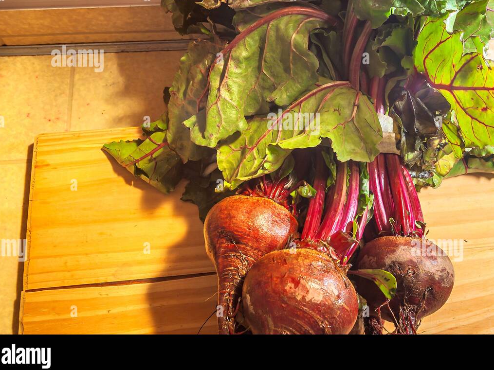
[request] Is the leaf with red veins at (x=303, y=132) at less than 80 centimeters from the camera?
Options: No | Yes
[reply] Yes
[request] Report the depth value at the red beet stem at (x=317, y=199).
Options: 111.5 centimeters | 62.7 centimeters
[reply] 62.7 centimeters
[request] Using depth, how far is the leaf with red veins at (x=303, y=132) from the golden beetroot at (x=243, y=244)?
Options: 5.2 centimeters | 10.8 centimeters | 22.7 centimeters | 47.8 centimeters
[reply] 10.8 centimeters
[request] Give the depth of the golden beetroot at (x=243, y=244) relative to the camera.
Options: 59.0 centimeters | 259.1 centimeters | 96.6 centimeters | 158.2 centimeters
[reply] 59.0 centimeters
